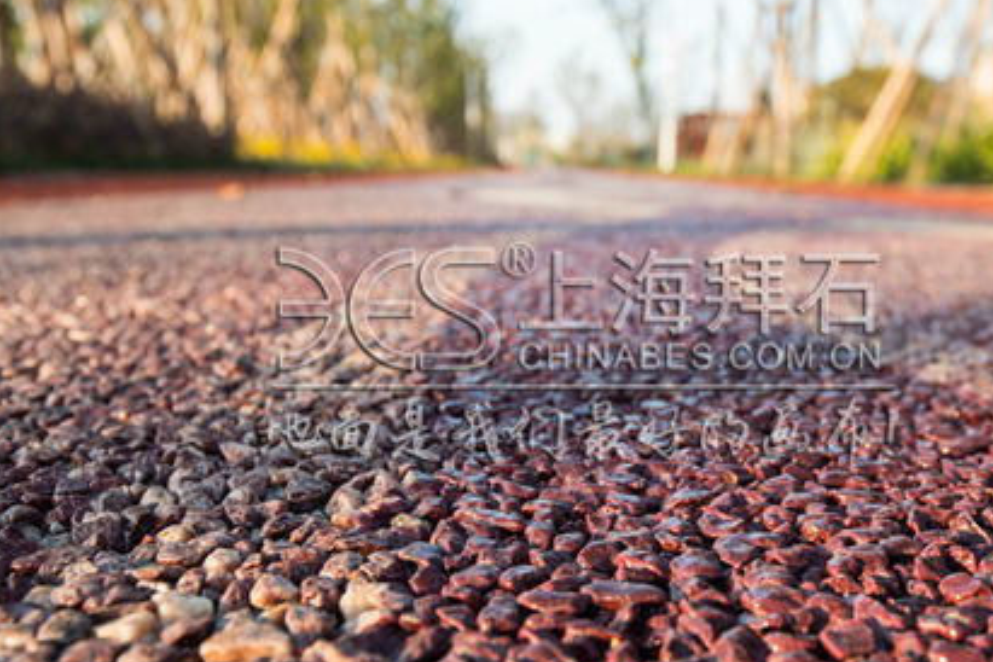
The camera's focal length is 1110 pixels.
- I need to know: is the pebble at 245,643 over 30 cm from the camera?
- No.
